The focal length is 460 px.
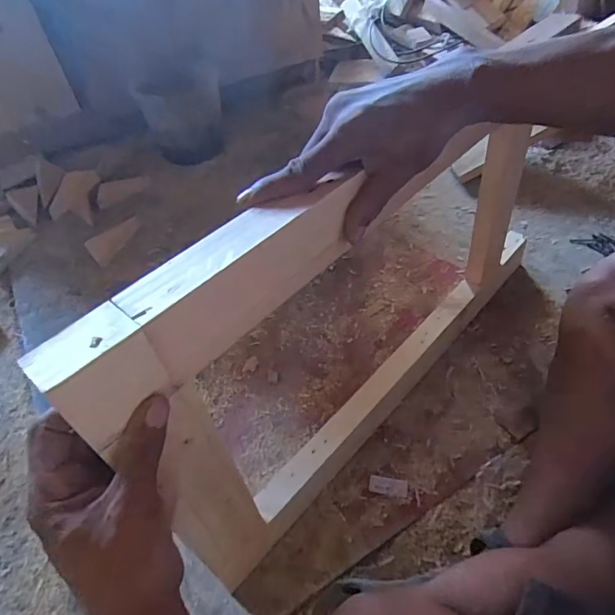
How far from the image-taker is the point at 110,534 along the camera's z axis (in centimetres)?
26.6

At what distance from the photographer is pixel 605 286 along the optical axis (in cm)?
54.2

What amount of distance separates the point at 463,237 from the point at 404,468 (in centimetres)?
48.0

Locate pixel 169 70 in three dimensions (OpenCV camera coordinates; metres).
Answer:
(-0.337, -0.580, 1.105)

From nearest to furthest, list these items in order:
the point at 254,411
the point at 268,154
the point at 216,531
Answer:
the point at 216,531, the point at 254,411, the point at 268,154

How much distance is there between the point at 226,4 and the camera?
3.649 ft

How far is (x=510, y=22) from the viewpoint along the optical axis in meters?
1.198

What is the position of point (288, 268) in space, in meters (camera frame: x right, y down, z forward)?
(-0.013, -0.029, 0.332)

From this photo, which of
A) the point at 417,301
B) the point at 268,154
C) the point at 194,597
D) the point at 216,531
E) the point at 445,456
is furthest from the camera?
the point at 268,154

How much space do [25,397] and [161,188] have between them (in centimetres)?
53.0

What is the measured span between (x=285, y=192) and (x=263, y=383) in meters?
0.441

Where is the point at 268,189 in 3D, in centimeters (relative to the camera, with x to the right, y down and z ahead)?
(-2.8, -8.5, 32.7)

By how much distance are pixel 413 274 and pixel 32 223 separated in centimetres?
82.6

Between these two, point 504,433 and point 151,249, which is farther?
point 151,249

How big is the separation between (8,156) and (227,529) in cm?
109.3

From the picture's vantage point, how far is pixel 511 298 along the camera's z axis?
0.773 metres

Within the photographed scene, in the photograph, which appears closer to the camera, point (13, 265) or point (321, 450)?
point (321, 450)

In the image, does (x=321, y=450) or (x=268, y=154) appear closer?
(x=321, y=450)

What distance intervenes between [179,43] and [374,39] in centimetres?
55.6

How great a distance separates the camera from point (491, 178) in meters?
0.618

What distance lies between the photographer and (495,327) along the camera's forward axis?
2.441 ft

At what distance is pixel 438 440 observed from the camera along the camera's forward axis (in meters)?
0.627

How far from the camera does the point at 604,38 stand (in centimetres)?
32.6
